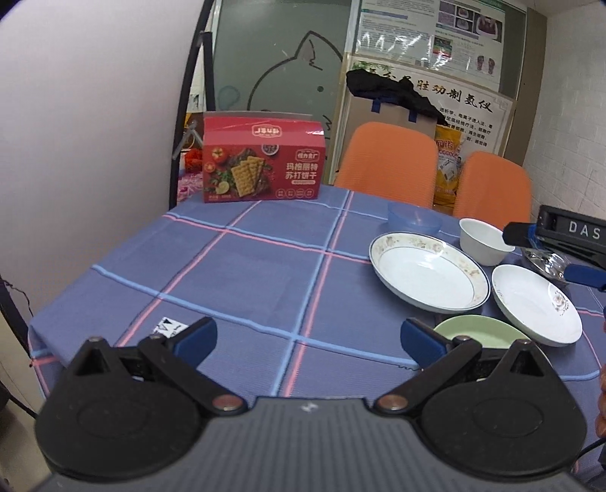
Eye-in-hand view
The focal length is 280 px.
(1) What's farther from the viewpoint: the spot at 127,207 or the spot at 216,398? Tell me briefly.
Solution: I think the spot at 127,207.
(2) Estimate the camera's range to the spot at 438,94. Tell me briefly.
Solution: It's 118.5 centimeters away.
(3) Estimate depth: the spot at 233,46. Tell me briefly.
Solution: Around 131.3 centimeters.
(4) distance from the spot at 277,189 to the spot at 409,25? Tell me briefly.
Solution: Roughly 128.2 centimeters in a straight line.
(5) Which is farther away in this picture, the spot at 277,189 or the spot at 409,25? Tell me briefly.
Solution: The spot at 409,25 sits farther back.
(6) What's the distance to the spot at 395,101 from the camera position? Tell me briefly.
Solution: It's about 110.7 centimeters away.
